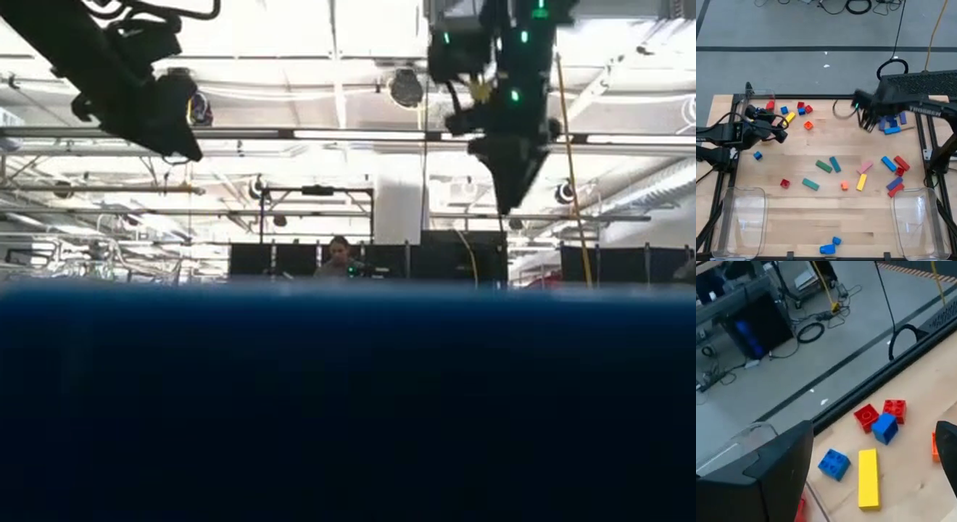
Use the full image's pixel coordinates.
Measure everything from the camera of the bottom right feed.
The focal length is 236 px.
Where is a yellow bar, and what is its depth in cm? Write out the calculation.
Location: (869, 479)
Edge pixels: (858, 479), (879, 479)
Size in pixels = 879 − 858 = 21 px
Real size ≈ 2.7 cm
Distance from the camera = focal length × real size / size in pixels = 236 × 2.7 / 21 = 30.3 cm
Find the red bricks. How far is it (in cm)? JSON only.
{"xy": [894, 409], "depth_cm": 34.6}
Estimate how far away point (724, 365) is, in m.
2.38
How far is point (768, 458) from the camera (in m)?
0.07
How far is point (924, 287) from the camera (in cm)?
232.1
